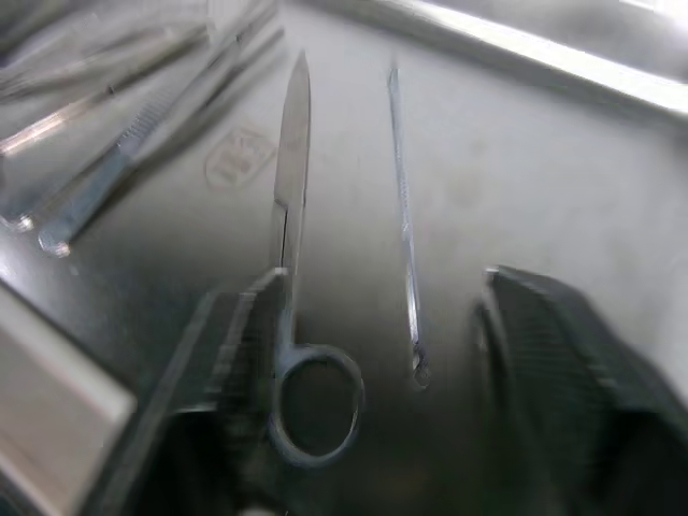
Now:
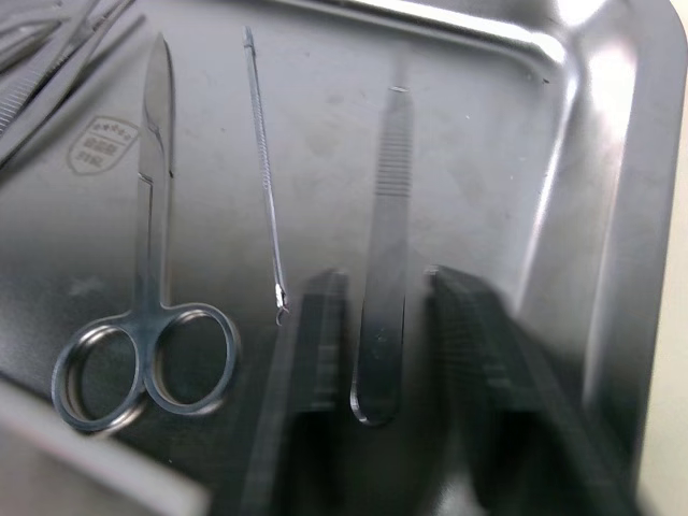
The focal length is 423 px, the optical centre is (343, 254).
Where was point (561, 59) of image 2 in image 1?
out of view
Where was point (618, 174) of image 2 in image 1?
out of view
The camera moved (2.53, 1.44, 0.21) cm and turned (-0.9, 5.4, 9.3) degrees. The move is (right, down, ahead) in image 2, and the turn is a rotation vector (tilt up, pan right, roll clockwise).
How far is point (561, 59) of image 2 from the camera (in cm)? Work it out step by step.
Match in image 1: out of view, so can't triangulate
Estimated depth ≈ 13.0 cm
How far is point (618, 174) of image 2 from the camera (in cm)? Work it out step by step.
Match in image 1: out of view, so can't triangulate
Estimated depth ≈ 10.2 cm
